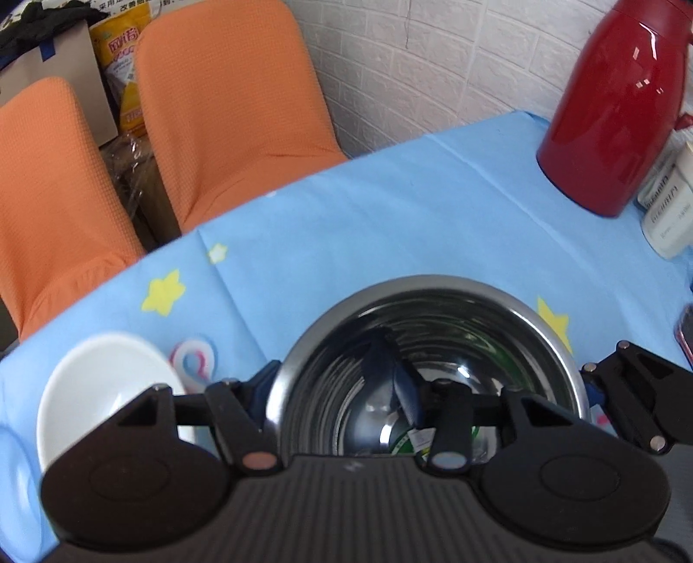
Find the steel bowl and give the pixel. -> (433, 329)
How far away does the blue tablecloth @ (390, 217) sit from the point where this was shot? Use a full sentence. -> Along the camera's viewing axis, the blue tablecloth @ (390, 217) is 25.1 cm out.
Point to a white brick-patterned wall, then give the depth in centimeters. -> (433, 56), 46.8 cm
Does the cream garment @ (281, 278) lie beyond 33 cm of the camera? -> This photo doesn't show any cream garment.
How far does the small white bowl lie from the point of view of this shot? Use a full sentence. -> Looking through the camera, the small white bowl is about 14.1 cm away.
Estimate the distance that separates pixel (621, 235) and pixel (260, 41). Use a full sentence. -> The actual distance between pixel (621, 235) and pixel (260, 41) is close to 68.5 cm.
